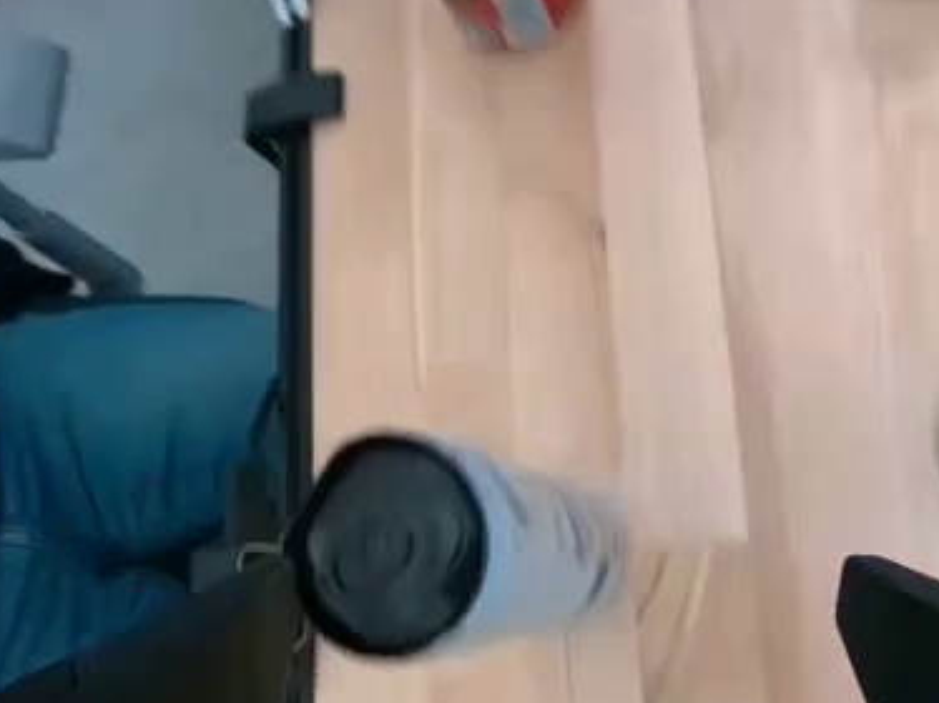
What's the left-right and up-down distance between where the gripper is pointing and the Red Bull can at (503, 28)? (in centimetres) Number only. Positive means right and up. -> -1.1, 10.6
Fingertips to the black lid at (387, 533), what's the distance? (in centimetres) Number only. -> 8.9
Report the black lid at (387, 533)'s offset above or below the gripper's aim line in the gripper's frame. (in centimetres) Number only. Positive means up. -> -3.0
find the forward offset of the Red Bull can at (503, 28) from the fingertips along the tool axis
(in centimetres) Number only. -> 32.6
